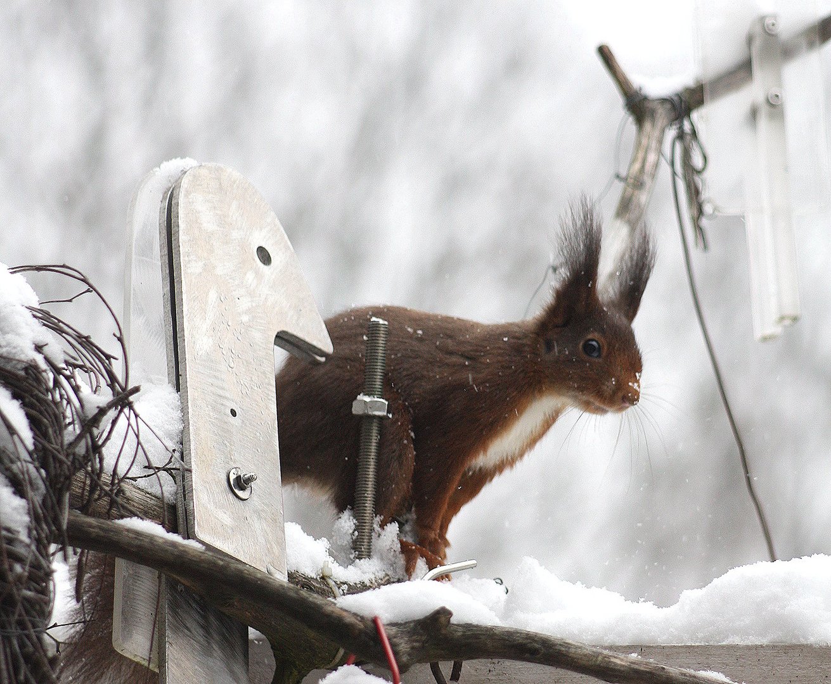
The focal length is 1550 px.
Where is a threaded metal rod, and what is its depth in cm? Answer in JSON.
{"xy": [369, 437], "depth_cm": 76.8}
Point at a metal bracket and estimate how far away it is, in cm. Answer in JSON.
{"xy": [770, 189], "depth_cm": 85.5}
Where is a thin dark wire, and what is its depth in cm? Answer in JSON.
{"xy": [713, 356], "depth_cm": 97.7}
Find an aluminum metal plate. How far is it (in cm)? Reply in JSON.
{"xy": [232, 354], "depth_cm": 70.1}
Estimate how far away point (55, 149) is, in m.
1.244
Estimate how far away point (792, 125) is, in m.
0.877
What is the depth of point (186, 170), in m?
0.727
